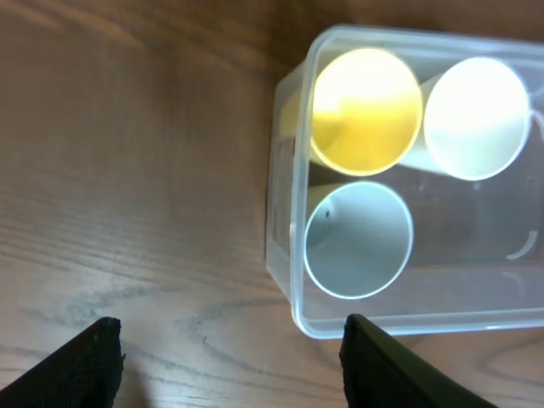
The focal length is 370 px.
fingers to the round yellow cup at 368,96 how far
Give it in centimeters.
about 24.4 centimeters
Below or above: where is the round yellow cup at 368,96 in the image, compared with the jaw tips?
above
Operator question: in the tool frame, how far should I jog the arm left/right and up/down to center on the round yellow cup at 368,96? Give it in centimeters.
right: 11.0 centimeters, up: 2.3 centimeters
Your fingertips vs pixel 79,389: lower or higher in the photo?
higher
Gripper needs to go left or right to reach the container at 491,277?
right
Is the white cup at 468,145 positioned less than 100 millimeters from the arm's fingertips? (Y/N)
N
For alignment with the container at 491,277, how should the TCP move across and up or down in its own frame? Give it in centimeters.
right: 27.0 centimeters, down: 15.6 centimeters
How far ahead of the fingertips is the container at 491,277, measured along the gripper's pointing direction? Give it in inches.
about 9.0 inches
